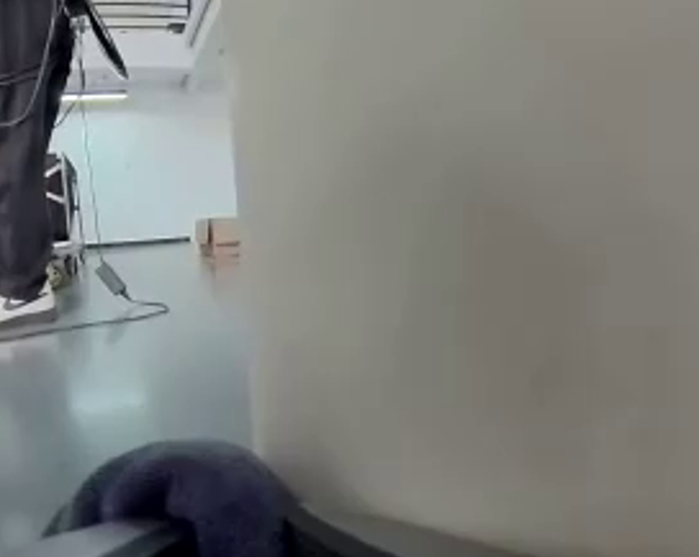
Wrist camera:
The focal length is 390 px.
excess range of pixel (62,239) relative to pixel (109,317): 3.6 feet
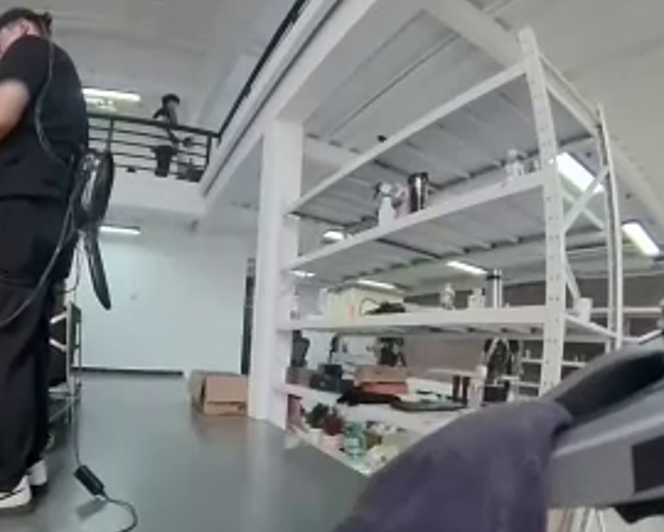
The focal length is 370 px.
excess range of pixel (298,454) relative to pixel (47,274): 2.9 feet
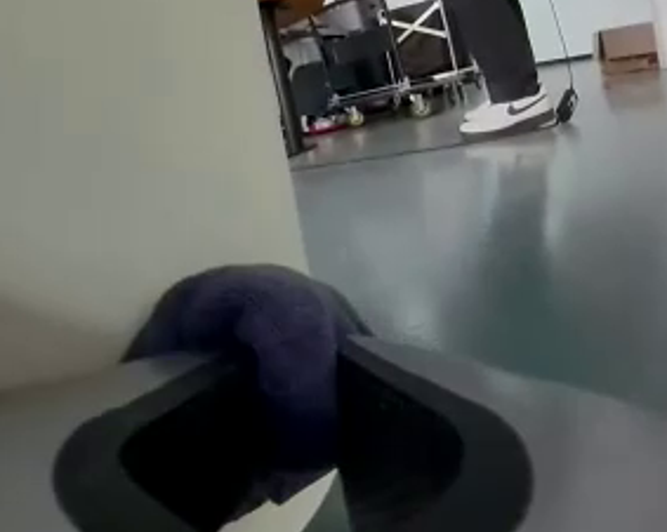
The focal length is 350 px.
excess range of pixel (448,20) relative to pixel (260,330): 6.5 feet
